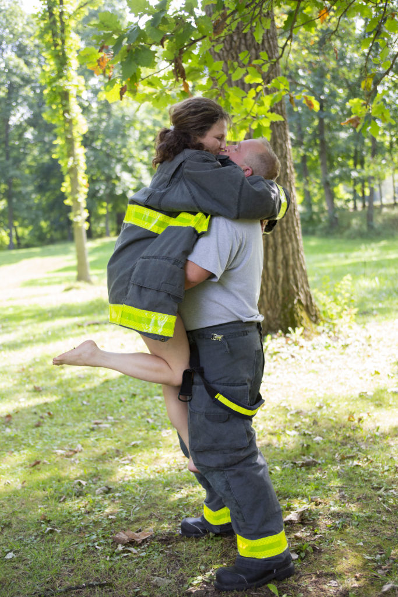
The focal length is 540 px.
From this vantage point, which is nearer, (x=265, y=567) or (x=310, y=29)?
(x=265, y=567)

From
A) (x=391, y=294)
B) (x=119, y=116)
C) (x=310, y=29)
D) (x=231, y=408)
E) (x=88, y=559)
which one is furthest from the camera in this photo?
(x=119, y=116)

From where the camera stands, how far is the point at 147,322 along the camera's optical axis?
2.40 m

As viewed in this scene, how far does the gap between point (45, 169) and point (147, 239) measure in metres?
38.5

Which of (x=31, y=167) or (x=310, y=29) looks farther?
(x=31, y=167)

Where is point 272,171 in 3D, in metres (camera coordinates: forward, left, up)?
(2.83, -0.38, 0.66)

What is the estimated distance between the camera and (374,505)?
11.0 ft

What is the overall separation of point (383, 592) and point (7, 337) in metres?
8.40

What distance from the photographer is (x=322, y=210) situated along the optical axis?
2941cm

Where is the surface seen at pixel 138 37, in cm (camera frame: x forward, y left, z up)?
(289, 32, 139)

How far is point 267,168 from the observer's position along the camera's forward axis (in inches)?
111

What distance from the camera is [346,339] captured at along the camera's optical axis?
7059 millimetres

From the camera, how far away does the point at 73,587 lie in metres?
2.79

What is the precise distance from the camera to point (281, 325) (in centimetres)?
698

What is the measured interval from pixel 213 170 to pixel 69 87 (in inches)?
473

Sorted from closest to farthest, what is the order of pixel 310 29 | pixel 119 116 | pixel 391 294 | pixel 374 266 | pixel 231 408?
pixel 231 408 → pixel 310 29 → pixel 391 294 → pixel 374 266 → pixel 119 116

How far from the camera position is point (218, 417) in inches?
101

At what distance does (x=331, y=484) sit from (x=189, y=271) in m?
2.09

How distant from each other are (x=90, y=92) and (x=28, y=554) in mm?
34388

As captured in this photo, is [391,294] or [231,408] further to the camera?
[391,294]

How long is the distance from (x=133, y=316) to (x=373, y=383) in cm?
384

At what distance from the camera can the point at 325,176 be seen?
2722 cm

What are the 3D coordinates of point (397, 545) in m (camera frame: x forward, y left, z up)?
(2.91, -1.06, -1.33)
